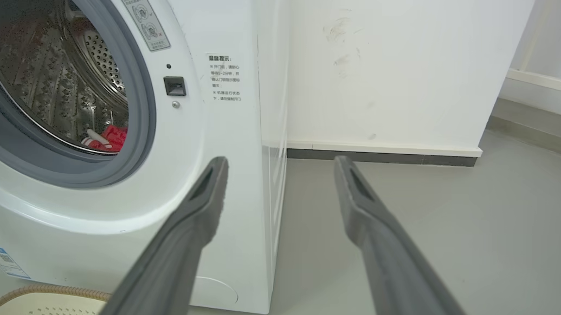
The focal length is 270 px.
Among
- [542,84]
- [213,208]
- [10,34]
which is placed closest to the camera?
[213,208]

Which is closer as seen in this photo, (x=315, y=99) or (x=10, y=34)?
(x=10, y=34)

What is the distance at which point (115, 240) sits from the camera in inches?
17.65

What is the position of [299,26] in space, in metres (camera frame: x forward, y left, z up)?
(0.800, -0.057, 0.401)

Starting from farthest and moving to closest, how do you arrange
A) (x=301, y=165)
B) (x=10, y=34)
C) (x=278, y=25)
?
(x=301, y=165)
(x=10, y=34)
(x=278, y=25)

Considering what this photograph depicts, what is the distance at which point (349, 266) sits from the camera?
0.67 m

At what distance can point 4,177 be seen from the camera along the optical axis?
0.42 meters

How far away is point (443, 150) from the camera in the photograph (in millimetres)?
957

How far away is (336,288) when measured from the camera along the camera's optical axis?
618 millimetres

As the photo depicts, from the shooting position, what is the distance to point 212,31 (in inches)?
9.85

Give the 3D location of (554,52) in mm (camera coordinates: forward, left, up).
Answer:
(1126, -1214, 465)

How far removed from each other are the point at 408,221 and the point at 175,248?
832 millimetres

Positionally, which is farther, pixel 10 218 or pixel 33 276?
pixel 33 276

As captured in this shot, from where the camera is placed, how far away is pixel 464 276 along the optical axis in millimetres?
637

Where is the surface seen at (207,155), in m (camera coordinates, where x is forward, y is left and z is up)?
(0.330, 0.090, 0.003)

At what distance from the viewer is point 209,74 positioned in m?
0.27

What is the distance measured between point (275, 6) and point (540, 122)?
144.1cm

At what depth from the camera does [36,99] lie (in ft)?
1.85

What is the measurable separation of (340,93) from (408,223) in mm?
457

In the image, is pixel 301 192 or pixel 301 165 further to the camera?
pixel 301 165

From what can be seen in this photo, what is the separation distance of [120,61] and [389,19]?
0.75 metres

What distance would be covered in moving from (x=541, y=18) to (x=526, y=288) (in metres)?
1.19
